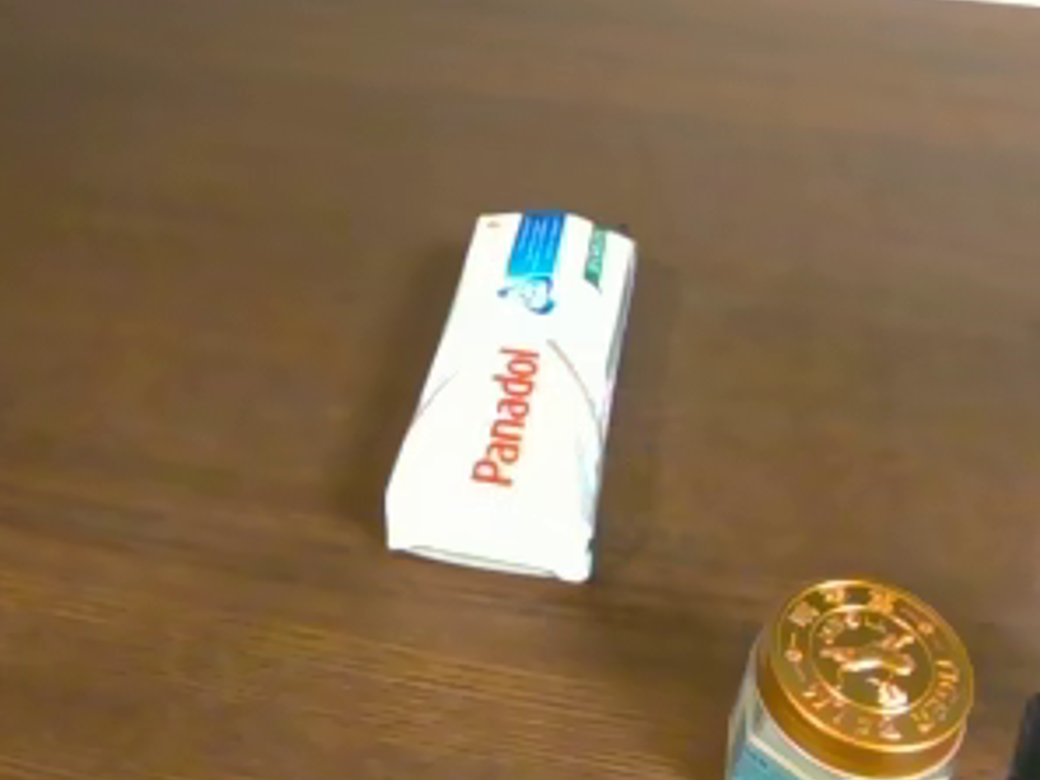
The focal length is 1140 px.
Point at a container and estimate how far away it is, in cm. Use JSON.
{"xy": [849, 722], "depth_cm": 20.6}
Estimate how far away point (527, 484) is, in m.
0.279
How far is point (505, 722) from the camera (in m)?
0.261
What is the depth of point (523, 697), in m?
0.266
